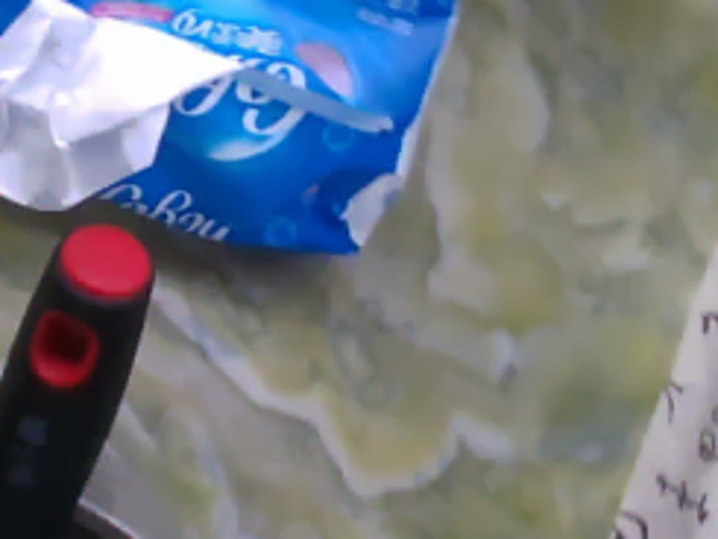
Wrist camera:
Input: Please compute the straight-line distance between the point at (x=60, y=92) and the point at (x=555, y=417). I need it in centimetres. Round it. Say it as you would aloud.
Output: twenty-two centimetres
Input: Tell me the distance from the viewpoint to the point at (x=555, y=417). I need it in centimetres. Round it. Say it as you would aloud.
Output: forty-nine centimetres
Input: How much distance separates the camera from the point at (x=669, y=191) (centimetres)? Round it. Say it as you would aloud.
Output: forty-eight centimetres
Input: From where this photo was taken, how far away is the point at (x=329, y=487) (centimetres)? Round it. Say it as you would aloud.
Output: forty-eight centimetres
